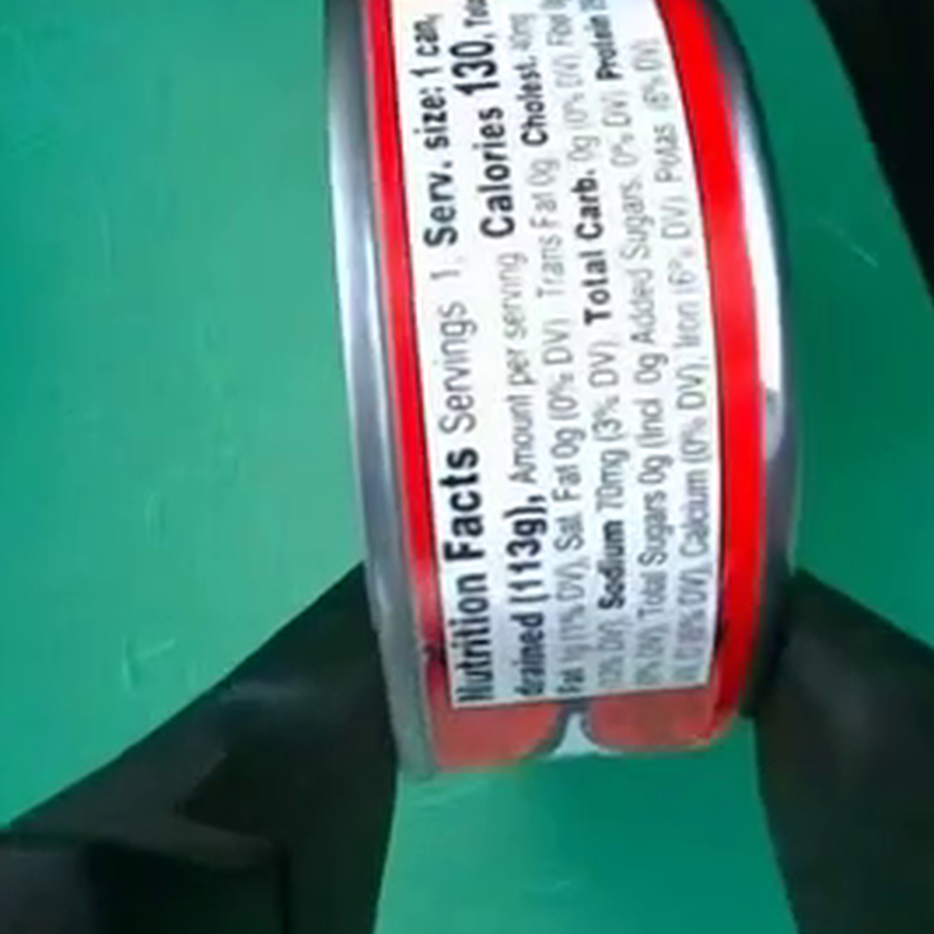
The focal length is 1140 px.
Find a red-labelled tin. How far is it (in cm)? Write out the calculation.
Location: (554, 218)
Endpoints: (346, 370), (782, 334)
Apparent size = √((782 - 346)² + (370 - 334)²) = 437 px
Physical size ≈ 3.3 cm
Distance = focal length · physical size / apparent size = 1140 · 3.3 / 437 = 8.6 cm
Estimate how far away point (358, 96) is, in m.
0.089
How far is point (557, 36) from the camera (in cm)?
9.1
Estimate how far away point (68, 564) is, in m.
0.175
